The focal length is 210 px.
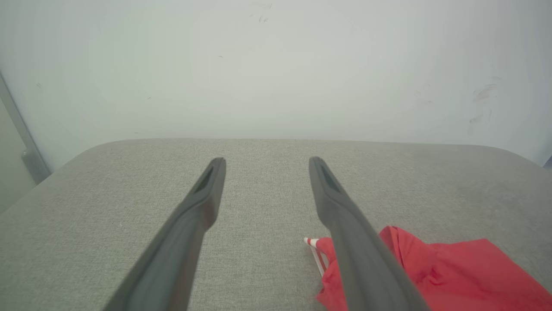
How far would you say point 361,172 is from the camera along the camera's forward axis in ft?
1.266

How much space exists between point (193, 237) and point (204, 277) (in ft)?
0.617

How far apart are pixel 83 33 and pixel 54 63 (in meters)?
0.126

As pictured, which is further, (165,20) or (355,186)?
(165,20)

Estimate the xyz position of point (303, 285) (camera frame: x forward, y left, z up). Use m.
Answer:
(0.214, -0.030, -0.143)

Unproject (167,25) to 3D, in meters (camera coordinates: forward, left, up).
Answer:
(0.518, 0.262, 0.298)

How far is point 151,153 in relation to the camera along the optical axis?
422mm

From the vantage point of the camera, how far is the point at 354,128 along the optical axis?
27.29 inches

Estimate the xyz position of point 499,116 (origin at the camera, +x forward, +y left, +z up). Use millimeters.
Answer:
(710, -794, 102)

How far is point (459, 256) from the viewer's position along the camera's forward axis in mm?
208

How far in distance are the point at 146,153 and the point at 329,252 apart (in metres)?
0.391

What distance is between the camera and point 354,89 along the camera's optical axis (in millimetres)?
630

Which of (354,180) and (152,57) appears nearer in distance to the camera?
(354,180)

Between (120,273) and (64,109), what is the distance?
64.6 cm

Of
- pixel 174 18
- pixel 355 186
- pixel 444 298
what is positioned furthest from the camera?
pixel 174 18

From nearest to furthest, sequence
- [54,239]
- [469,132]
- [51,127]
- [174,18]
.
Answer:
[54,239] < [174,18] < [51,127] < [469,132]

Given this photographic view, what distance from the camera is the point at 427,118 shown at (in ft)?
2.276

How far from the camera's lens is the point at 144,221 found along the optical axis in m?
0.270

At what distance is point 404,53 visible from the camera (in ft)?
1.934

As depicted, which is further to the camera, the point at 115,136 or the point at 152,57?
the point at 115,136

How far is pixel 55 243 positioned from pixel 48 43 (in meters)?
0.571

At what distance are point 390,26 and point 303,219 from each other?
56.4 centimetres

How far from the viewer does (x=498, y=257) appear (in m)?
0.208
